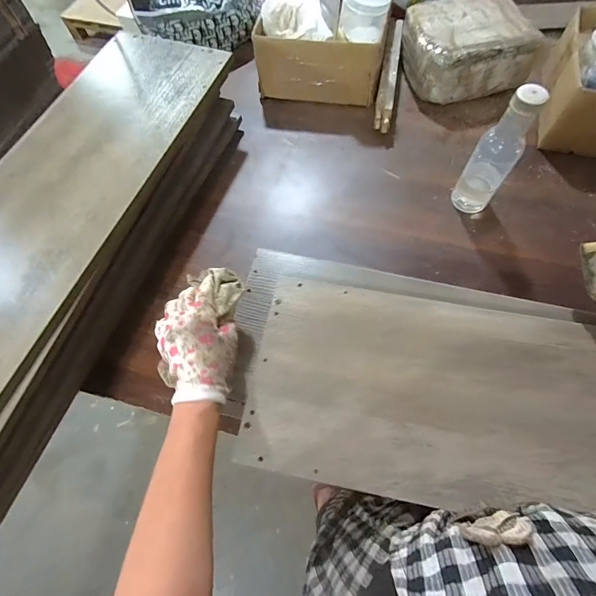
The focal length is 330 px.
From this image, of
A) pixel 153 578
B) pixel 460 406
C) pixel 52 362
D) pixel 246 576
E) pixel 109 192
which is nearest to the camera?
pixel 153 578

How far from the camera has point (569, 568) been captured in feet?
0.655

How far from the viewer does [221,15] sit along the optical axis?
2.330ft

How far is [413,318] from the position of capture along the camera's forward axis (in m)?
0.424

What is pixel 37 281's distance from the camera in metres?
0.437

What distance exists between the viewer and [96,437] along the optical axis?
123.2 cm

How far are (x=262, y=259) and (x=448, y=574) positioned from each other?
0.402m

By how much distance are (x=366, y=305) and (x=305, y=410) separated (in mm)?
155

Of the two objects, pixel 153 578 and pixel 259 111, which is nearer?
pixel 153 578

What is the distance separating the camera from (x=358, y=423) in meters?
0.391

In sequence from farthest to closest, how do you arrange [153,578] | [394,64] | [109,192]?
[394,64], [109,192], [153,578]

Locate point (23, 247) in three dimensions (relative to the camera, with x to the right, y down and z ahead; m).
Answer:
(-0.369, -0.068, 0.460)

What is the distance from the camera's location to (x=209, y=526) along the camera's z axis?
315mm

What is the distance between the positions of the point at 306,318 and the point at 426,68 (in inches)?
22.36

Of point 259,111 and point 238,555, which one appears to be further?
point 238,555

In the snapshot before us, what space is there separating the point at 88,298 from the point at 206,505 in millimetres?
313

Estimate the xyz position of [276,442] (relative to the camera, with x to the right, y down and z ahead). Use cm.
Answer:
(-2.3, 16.7, 38.8)

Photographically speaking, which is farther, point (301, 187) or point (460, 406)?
point (301, 187)

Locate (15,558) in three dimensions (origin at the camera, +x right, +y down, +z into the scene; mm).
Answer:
(-901, 834, 1105)

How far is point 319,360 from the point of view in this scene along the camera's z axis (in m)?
0.421

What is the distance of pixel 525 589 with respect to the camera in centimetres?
19.2

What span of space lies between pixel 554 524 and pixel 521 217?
1.679 ft

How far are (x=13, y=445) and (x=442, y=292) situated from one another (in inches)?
22.81
